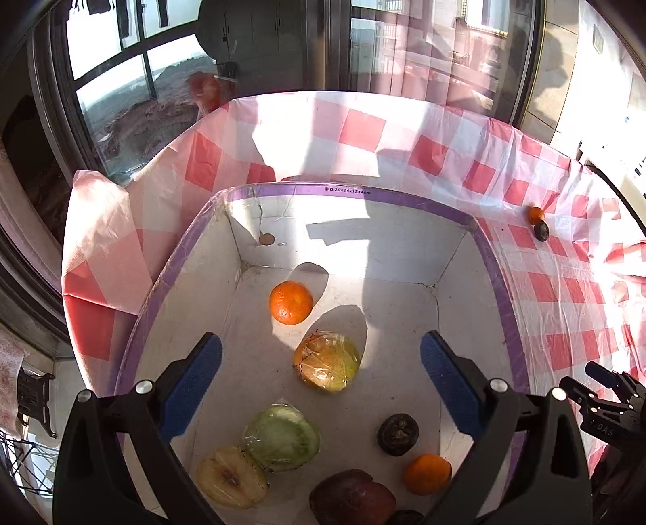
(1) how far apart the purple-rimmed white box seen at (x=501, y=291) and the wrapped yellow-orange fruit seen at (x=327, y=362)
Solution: 15.6 centimeters
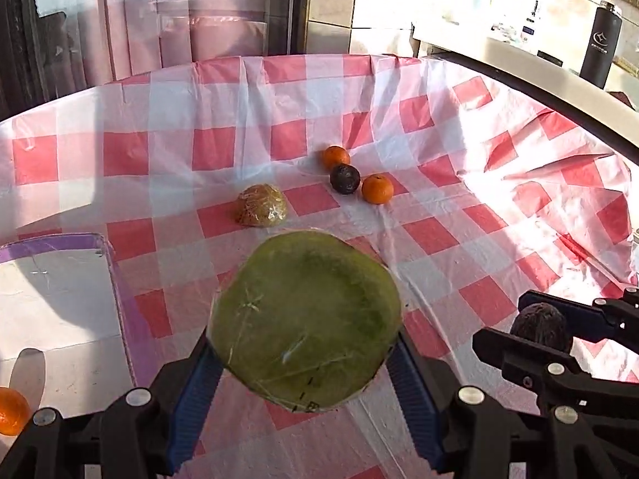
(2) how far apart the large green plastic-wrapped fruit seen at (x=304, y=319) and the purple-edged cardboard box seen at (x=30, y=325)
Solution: 27.4 centimeters
